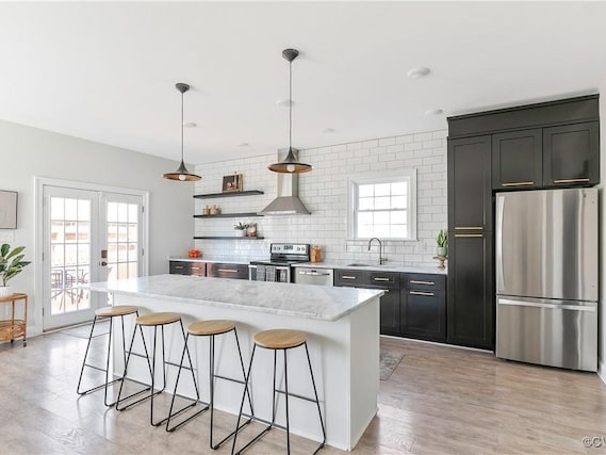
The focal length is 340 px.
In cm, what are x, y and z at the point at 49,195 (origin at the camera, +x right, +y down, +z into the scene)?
(-345, -44, 473)

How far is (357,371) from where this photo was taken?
7.49 feet

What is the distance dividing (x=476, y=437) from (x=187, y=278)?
2753 mm

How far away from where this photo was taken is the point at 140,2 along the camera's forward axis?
212 cm

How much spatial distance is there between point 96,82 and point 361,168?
11.5ft

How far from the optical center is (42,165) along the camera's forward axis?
465cm

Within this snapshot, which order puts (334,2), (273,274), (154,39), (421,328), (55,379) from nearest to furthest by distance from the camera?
1. (334,2)
2. (154,39)
3. (55,379)
4. (421,328)
5. (273,274)

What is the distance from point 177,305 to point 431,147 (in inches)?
150

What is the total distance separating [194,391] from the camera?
2863mm

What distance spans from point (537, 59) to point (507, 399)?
2791mm

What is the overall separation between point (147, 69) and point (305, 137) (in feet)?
8.30

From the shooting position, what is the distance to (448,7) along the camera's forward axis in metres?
2.14

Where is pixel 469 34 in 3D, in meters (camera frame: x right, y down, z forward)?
(1.18, -1.37, 2.42)

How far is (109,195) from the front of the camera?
215 inches

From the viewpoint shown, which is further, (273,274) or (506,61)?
(273,274)

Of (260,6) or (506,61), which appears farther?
(506,61)

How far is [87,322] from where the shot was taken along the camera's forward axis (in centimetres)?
518

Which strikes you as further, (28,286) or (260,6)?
(28,286)

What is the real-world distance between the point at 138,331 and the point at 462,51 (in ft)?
12.0

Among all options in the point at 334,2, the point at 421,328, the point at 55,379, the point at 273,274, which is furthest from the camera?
the point at 273,274

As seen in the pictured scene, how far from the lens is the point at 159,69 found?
117 inches

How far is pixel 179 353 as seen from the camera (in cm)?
295

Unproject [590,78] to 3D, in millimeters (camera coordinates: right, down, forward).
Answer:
(2612, -1354, 3082)
